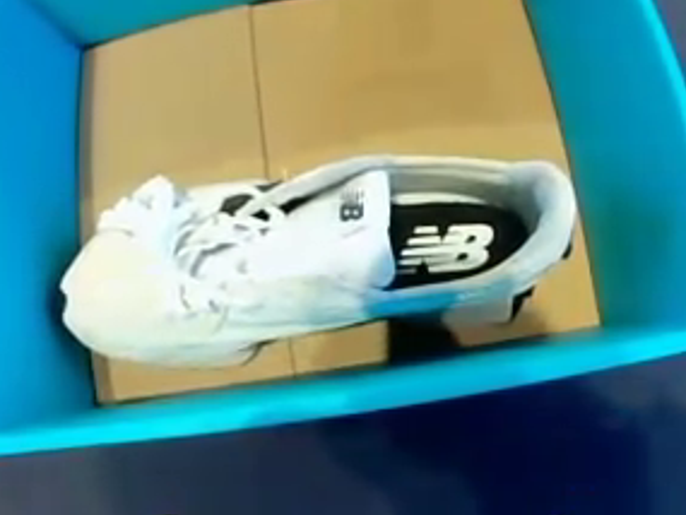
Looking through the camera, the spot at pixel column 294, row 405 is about 182 millimeters away.
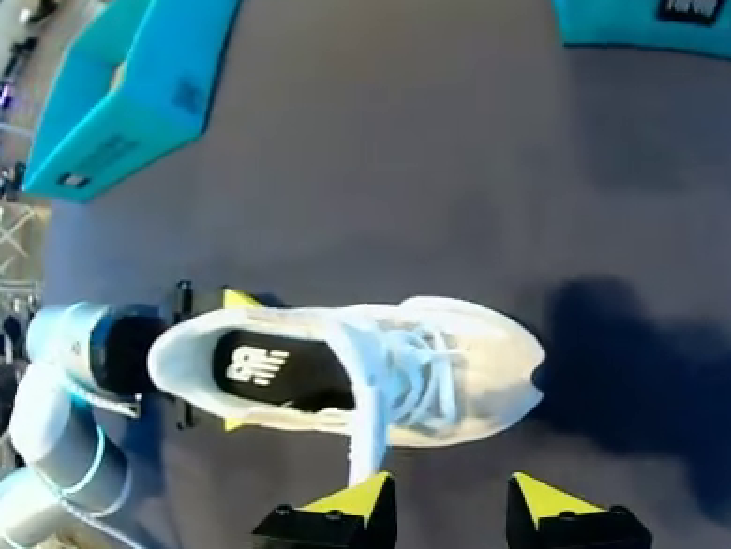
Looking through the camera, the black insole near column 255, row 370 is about 314 millimeters away.
